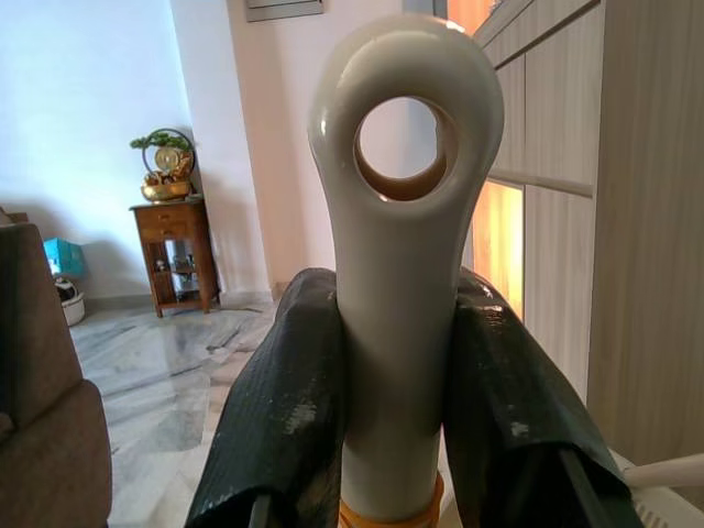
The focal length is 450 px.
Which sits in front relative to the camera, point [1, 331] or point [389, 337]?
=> point [389, 337]
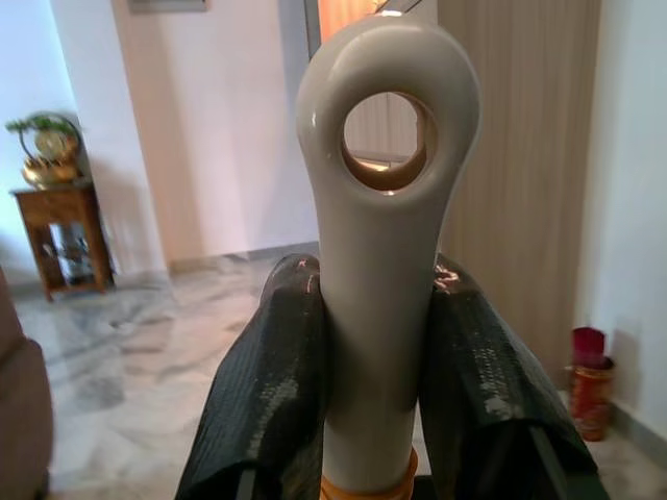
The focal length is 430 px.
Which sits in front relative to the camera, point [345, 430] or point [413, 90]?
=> point [413, 90]
